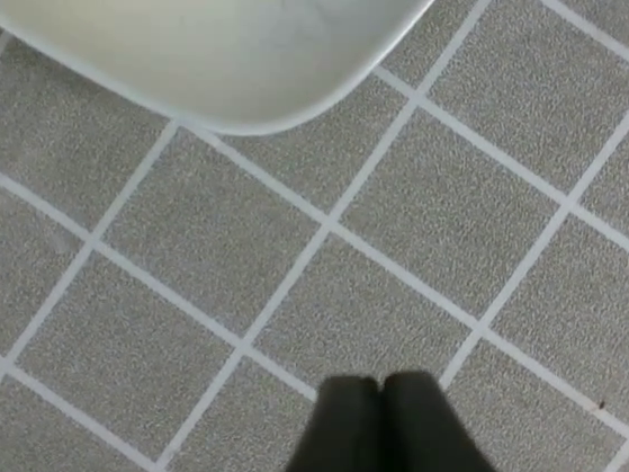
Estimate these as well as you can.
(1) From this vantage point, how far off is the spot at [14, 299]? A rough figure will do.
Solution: ~27 centimetres
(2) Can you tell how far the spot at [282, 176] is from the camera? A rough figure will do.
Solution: ~26 centimetres
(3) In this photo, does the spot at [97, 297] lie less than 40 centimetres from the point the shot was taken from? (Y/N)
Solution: Y
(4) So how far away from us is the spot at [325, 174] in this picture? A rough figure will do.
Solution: ~26 centimetres
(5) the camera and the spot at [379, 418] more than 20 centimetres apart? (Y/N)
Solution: N
